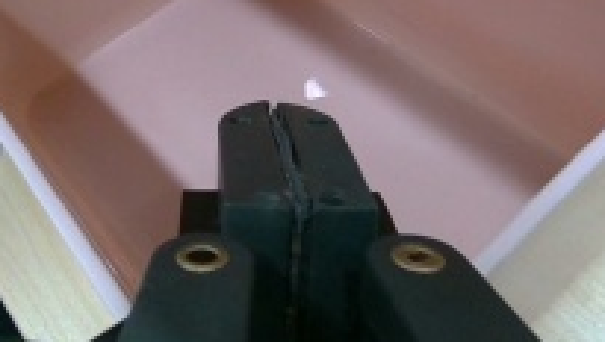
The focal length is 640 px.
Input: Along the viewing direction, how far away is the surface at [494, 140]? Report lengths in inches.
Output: It's roughly 10 inches from the lens.
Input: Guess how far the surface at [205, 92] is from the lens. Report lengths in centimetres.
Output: I'd estimate 27 centimetres.
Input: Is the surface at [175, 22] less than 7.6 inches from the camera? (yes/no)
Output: no
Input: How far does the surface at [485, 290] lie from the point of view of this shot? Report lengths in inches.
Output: That's 3 inches.
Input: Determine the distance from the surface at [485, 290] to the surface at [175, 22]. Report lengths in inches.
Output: They're about 10 inches apart.
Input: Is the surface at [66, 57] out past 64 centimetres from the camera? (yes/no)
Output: no
